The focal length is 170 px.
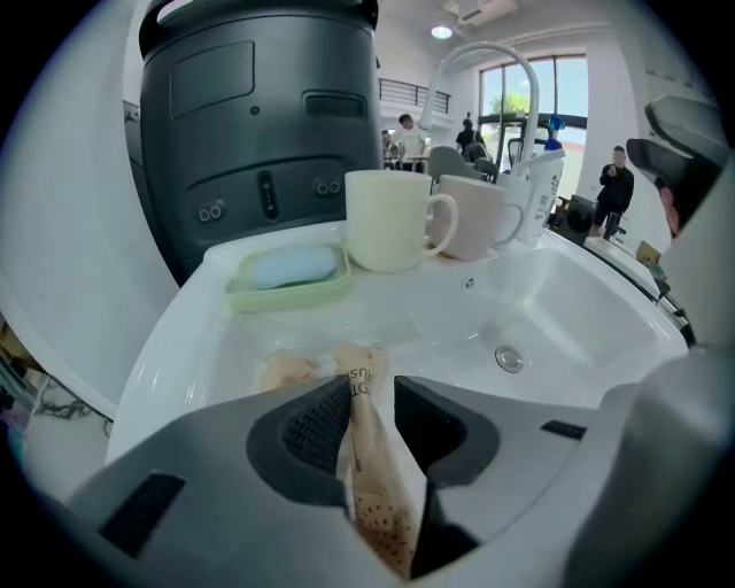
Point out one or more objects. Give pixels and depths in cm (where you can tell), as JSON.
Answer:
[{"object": "cream cup", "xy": [388, 218], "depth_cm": 14.2}, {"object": "drain", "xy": [508, 358], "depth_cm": 25.6}, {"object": "long beige paper packet", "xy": [376, 493]}, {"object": "pinkish cup", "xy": [484, 216], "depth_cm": 16.4}]

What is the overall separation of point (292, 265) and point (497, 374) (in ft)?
1.119

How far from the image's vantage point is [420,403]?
0.080 metres

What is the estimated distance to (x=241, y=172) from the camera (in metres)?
0.223

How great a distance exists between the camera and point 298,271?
0.489 feet

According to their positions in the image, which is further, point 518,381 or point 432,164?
point 432,164

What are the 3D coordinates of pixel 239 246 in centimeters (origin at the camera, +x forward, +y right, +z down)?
(19.1, -17.1, -6.0)

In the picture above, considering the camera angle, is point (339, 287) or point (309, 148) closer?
point (339, 287)

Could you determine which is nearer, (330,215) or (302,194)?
(302,194)

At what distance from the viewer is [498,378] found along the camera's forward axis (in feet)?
0.761

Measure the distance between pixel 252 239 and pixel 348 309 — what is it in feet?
0.543

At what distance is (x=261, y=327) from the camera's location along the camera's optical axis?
13.3 cm

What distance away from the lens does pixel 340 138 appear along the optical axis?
0.263 m

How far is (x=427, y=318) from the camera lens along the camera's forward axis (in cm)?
22.5

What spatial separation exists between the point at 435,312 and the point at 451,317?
0.039 metres

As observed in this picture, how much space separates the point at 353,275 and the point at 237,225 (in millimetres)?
278

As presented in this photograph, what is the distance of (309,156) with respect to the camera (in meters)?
0.259

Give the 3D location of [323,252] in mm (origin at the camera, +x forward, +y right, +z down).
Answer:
(172, -48, -41)
